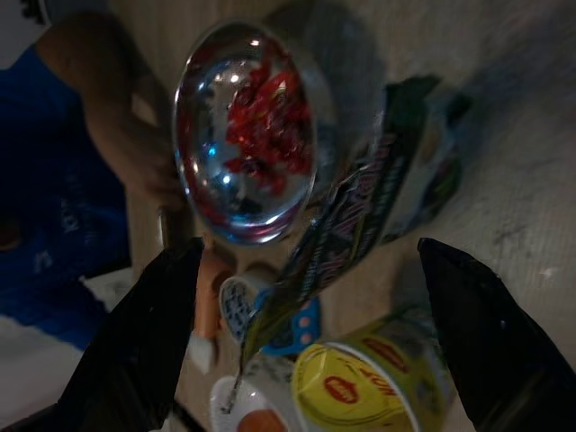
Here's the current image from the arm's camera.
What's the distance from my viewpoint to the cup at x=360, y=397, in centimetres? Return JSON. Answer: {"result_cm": 21.4}
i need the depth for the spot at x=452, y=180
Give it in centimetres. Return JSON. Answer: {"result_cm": 22.7}
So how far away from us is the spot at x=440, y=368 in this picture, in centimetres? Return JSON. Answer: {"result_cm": 20.5}
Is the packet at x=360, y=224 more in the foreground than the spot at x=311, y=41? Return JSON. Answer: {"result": true}
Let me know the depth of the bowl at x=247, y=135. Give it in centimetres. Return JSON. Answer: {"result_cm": 32.1}
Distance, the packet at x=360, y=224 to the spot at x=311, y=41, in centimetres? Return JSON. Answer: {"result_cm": 19.1}
